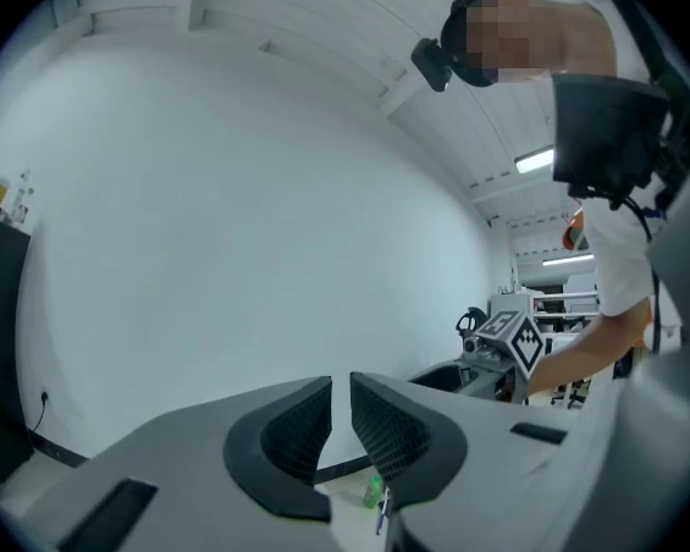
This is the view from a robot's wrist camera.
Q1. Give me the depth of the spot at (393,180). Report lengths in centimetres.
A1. 127.6 centimetres

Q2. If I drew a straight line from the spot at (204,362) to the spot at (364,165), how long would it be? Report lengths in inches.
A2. 54.1 inches

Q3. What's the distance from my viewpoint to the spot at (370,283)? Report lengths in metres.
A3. 1.028 metres

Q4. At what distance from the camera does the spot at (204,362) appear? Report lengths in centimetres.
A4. 54.9 centimetres

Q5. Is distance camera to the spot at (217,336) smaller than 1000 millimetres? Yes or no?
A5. yes

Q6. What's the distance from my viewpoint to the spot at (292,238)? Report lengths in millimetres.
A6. 817 millimetres

